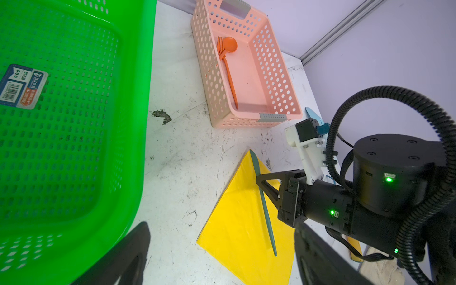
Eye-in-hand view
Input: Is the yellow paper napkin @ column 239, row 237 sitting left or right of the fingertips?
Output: right
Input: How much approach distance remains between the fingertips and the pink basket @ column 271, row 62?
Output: 41.1 cm
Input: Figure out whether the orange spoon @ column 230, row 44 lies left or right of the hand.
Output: right
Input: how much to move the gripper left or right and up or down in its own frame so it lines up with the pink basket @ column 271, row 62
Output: 13.4 cm right, 7.0 cm up
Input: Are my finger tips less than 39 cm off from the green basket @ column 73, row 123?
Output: yes
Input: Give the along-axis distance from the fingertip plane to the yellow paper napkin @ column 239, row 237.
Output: 12.2 cm
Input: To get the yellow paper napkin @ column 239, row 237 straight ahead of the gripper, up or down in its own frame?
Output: down
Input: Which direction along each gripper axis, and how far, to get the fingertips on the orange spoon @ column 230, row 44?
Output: 2.2 cm right, 10.9 cm up, 42.2 cm forward
